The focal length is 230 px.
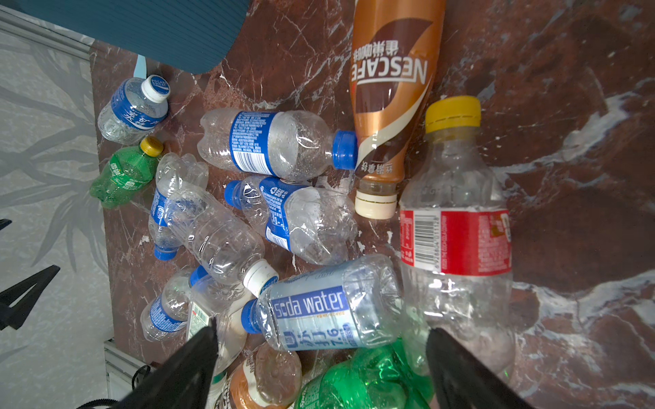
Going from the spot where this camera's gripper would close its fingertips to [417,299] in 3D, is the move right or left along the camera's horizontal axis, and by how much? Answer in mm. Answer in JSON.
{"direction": "right", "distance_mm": 60}

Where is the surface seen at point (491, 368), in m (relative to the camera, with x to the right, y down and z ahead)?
(0.096, 0.084, 0.127)

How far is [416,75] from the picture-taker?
0.142 meters

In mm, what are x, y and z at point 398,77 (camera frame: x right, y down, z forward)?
(49, -74, 141)

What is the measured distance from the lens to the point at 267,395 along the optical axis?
8.18 inches

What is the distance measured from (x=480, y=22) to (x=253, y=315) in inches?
11.64

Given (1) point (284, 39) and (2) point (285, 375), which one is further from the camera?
(1) point (284, 39)

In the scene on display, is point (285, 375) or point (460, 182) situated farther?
point (285, 375)

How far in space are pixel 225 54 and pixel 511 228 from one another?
1.168 feet

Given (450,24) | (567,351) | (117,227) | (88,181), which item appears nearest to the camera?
(567,351)

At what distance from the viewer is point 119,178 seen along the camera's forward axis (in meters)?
0.389

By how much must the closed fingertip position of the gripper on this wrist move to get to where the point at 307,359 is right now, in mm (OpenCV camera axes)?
(-12, 106, 157)

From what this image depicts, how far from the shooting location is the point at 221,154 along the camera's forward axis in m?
0.215

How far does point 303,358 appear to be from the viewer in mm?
254

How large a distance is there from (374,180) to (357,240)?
0.067 meters

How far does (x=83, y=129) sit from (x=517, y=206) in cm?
91.3

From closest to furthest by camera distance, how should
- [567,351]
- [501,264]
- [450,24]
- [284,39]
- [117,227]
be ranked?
1. [501,264]
2. [567,351]
3. [450,24]
4. [284,39]
5. [117,227]

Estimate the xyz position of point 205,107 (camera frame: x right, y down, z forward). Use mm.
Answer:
(-163, -135, 334)

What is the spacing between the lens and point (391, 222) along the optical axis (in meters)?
0.198

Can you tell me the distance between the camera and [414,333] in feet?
0.459

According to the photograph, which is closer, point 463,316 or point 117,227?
point 463,316

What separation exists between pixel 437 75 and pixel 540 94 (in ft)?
0.212

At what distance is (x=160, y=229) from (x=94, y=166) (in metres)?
0.518

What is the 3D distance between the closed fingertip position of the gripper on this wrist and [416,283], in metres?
0.073

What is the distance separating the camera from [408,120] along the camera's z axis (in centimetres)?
15.4

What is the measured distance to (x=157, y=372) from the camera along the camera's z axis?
69 millimetres

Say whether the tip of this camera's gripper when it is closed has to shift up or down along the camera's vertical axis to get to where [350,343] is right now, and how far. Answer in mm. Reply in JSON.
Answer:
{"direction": "down", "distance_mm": 40}
